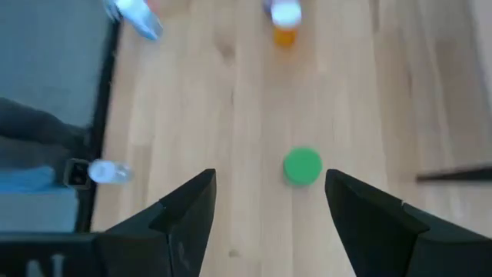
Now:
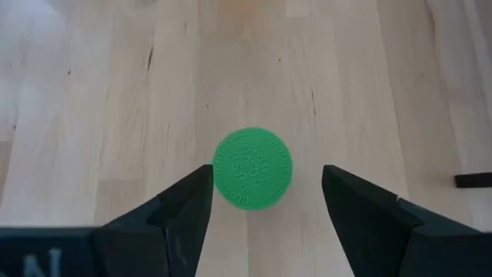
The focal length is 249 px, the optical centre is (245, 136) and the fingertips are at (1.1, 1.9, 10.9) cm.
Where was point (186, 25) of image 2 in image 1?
[254, 77]
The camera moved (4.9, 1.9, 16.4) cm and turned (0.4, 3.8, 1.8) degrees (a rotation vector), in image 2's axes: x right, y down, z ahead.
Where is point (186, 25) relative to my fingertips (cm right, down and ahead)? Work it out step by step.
In image 1: (254, 77)
Lens distortion: small
Corrected for the turn = (254, 77) rotated by (-0.4, -3.8, -1.8) degrees = (236, 79)
Parallax in y = 79 - 25 = 54 px
Pixels from centre = 79 - 136 = -57 px
Depth = (focal length · move down - pixels from centre · move ahead) / parallax = (249 · 1.9 - (-57) · 16.4) / 54 = (473.1 - (-934.8)) / 54 = 1407.9 / 54 = 26.1 cm
Right of the camera ≈ -6.2 cm
Down from the camera ≈ -11.8 cm
Offset = (right, down, depth) - fingertips = (-6.2, -11.8, 26.1) - (1.1, 1.9, 10.9) = (-7.3, -13.7, 15.2) cm
Would the fingertips close on that exact spot? no
